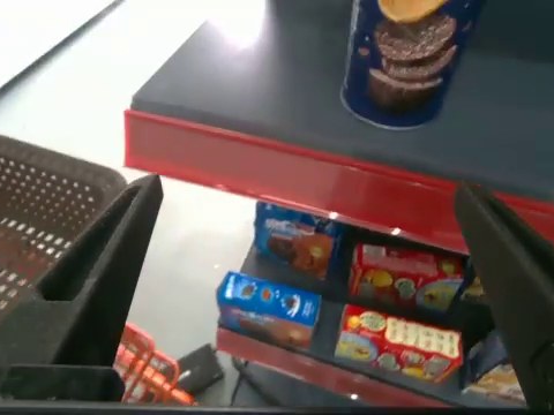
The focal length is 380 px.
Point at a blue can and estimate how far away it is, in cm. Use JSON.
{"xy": [409, 38], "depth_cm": 19.8}
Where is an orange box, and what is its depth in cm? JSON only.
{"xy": [411, 347], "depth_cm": 47.4}
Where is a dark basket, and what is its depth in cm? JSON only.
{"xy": [6, 200], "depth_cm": 33.7}
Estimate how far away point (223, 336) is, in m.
0.575
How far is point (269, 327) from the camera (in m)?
0.522
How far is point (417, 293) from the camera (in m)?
0.567
